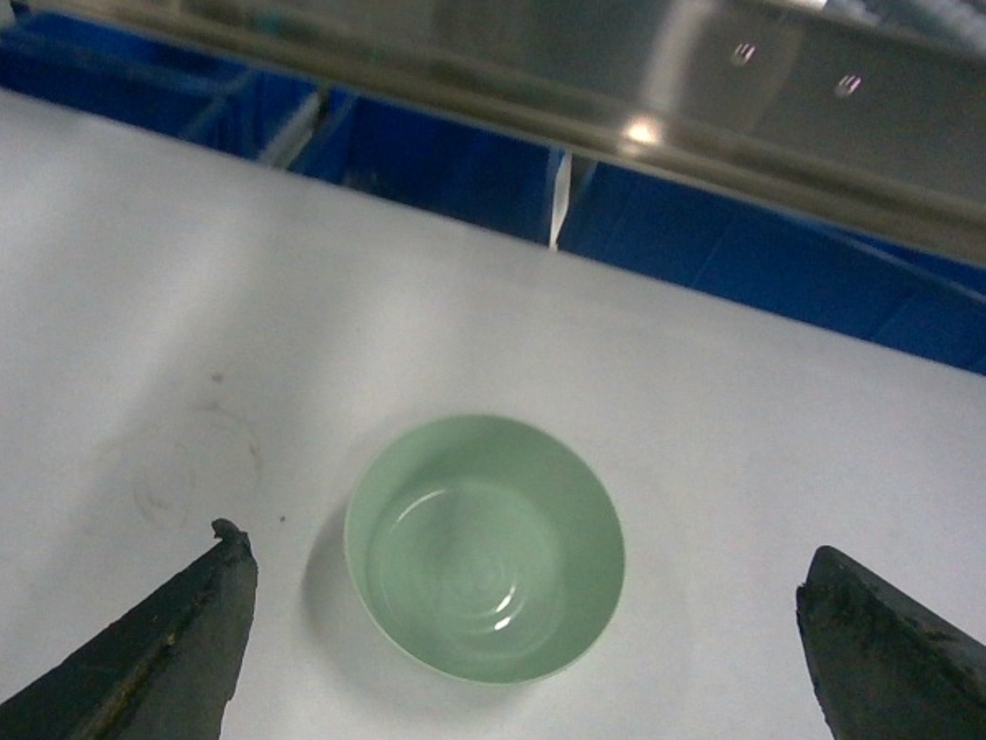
Query: Find the distance between the green bowl and the camera.
a. 68 cm
b. 32 cm
Result: b.
